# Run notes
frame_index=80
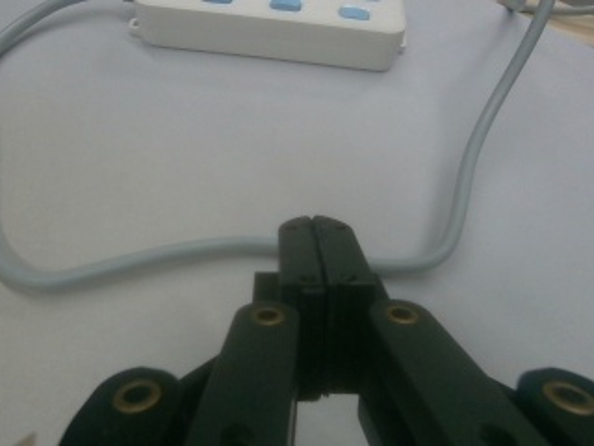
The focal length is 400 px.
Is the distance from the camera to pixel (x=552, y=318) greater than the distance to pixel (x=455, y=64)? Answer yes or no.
no
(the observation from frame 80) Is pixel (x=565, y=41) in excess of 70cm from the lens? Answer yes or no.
no
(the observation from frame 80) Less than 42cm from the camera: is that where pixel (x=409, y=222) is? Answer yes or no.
yes
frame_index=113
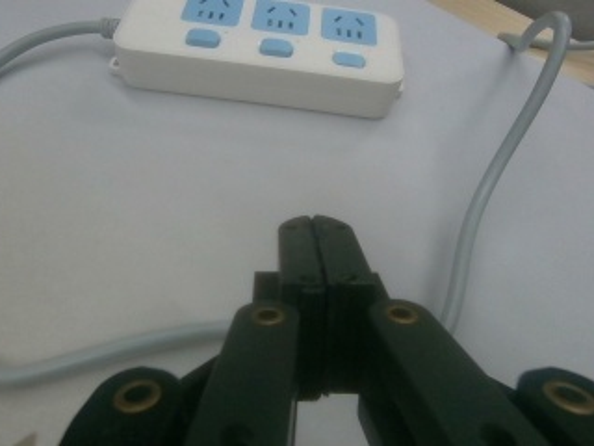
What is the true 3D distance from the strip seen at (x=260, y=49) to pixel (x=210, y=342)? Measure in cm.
15.9cm
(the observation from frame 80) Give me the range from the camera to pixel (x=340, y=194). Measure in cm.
20.9cm
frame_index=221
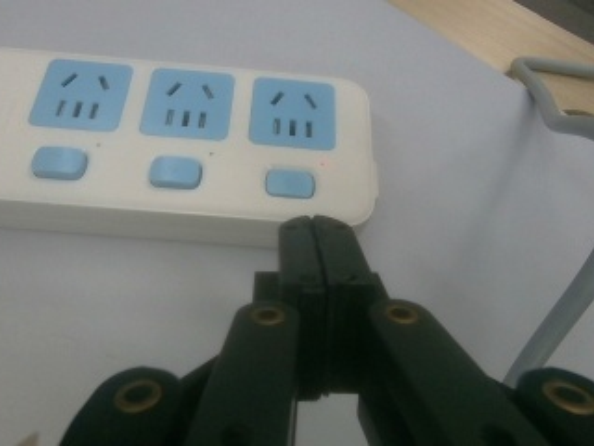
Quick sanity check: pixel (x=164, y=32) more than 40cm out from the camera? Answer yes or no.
no
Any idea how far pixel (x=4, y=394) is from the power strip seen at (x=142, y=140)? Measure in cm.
10.3cm
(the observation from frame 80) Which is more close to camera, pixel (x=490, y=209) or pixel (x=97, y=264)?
pixel (x=97, y=264)
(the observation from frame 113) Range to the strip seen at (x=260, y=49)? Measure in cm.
22.5cm
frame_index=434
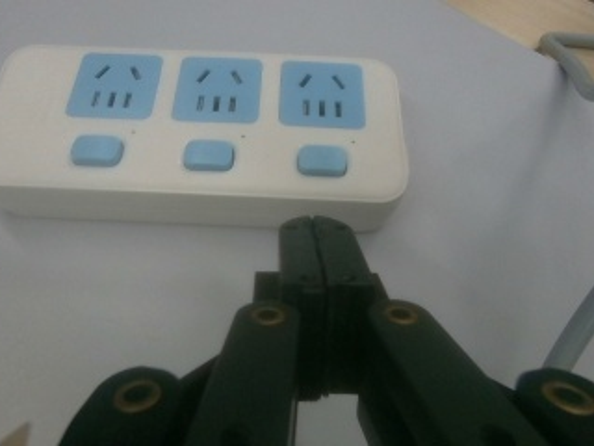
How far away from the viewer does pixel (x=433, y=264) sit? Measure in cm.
17.0cm
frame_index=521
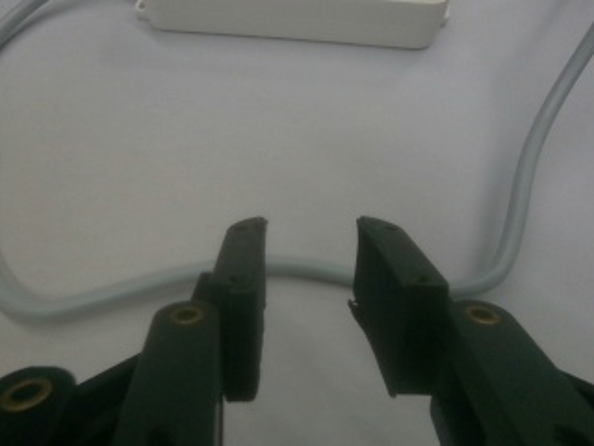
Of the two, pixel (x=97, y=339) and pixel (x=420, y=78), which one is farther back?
pixel (x=420, y=78)
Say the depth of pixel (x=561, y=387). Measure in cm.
5.5cm
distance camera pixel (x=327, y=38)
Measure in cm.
22.6cm
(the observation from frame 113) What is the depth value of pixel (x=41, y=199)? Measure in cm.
19.2cm
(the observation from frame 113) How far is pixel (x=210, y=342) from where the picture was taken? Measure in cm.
16.8cm
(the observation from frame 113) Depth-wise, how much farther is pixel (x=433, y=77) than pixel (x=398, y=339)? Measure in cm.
21.6cm
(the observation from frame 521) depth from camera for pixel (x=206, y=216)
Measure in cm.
17.4cm
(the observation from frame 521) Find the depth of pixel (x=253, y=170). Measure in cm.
18.7cm
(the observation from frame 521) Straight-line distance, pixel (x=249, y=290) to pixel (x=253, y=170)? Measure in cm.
12.2cm
